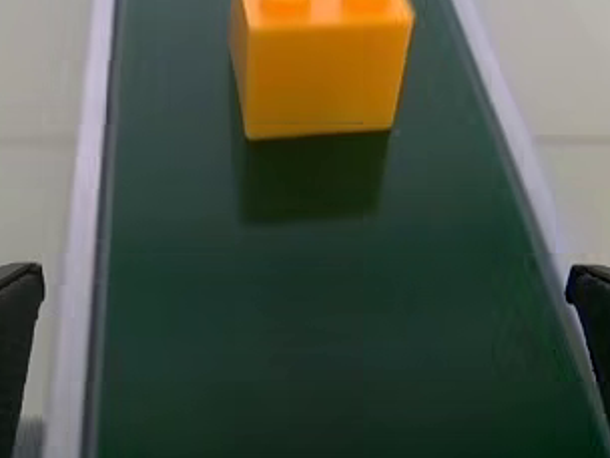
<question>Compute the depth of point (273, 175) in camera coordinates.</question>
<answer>0.150 meters</answer>
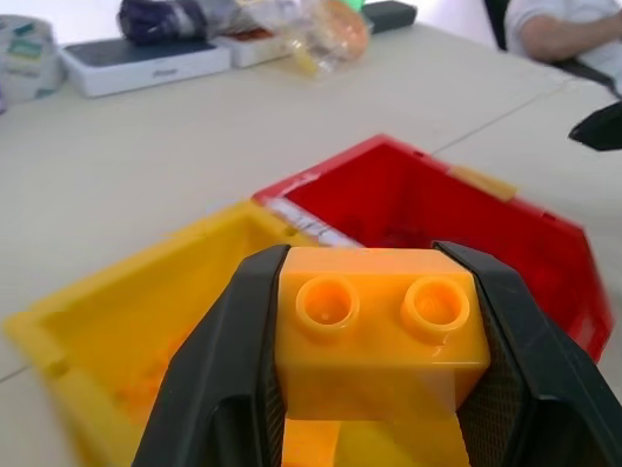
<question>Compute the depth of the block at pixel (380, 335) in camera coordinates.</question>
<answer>0.072 meters</answer>
